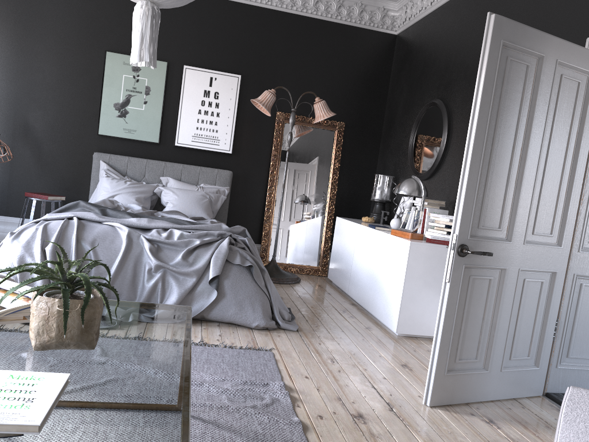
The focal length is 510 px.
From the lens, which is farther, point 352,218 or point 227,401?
point 352,218

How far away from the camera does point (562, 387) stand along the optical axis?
3.68 metres

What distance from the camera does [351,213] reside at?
7.44 m

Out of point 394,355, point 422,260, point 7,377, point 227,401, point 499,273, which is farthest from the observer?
point 422,260

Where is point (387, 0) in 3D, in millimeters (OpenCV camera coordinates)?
(1280, -3181, 7028)

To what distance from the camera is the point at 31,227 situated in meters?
4.34

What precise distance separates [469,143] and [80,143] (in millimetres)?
5283

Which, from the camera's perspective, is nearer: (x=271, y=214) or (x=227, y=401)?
(x=227, y=401)

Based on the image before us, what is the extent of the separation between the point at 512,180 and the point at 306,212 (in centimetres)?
414

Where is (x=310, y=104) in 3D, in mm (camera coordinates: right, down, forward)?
(207, -1601, 6446)

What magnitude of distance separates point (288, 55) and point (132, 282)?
4186 millimetres

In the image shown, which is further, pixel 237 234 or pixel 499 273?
pixel 237 234

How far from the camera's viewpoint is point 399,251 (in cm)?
471

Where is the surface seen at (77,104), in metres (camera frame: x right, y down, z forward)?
(-2.79, -1.63, 6.55)

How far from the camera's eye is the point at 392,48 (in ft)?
23.8

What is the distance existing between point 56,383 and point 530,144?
9.67 ft

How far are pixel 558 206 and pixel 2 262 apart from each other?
4.13m

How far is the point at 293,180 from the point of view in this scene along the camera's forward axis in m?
7.11

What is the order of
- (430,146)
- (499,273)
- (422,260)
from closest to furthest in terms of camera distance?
(499,273) < (422,260) < (430,146)

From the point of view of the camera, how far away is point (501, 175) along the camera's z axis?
316 cm

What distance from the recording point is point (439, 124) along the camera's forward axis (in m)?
5.59

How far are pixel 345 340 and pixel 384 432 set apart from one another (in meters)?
1.58

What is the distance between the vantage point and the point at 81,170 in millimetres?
6656
